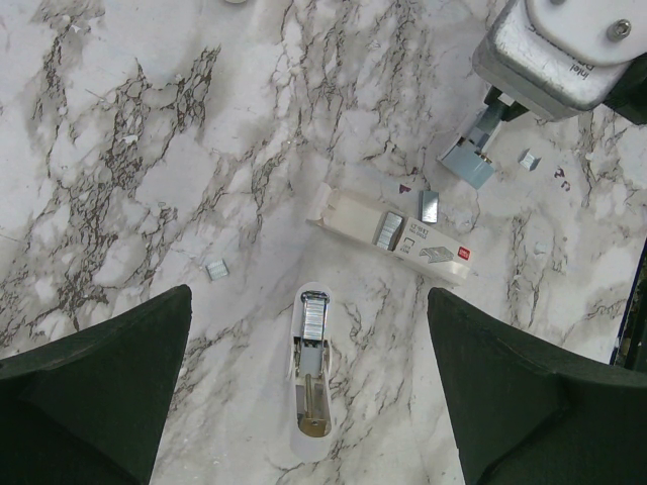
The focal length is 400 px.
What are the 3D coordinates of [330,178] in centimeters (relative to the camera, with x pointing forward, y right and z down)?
(29.1, 0.2, -5.1)

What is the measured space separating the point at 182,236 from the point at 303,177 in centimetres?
9.4

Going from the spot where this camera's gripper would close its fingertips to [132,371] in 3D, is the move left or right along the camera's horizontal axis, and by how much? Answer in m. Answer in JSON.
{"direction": "left", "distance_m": 0.045}

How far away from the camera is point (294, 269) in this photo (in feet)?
0.918

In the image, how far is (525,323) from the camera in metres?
0.305

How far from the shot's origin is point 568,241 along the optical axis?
0.319m

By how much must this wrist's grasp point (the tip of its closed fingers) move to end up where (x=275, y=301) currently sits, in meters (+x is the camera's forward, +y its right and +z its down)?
(0.126, -0.029, 0.019)

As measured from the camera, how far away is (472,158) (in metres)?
0.236

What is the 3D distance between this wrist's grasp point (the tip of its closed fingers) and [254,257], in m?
0.135

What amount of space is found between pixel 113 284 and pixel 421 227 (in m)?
0.211

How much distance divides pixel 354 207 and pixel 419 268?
0.064 meters

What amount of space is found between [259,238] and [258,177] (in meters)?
0.044

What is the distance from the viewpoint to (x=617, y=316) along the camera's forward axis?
0.319 meters

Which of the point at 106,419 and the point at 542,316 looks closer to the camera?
the point at 106,419

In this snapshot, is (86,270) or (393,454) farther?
(393,454)

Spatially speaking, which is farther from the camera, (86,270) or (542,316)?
(542,316)

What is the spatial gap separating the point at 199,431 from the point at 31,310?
13.2cm

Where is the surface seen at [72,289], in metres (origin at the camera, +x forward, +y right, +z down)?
(0.255, -0.165, 0.027)

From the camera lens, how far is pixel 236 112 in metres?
0.285

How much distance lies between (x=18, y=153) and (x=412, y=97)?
0.281 meters

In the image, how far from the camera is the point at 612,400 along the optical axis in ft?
0.176

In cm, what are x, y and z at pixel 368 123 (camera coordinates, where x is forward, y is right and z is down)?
(30.1, 3.2, -9.4)

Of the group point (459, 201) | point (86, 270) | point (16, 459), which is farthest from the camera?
point (459, 201)

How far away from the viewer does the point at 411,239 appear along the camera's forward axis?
0.903ft

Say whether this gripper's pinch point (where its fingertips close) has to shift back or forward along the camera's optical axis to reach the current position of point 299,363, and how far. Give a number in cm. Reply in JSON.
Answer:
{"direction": "forward", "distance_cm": 10.3}

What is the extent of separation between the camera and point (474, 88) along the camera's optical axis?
12.57 inches

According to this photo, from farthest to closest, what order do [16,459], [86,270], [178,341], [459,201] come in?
[459,201]
[86,270]
[178,341]
[16,459]
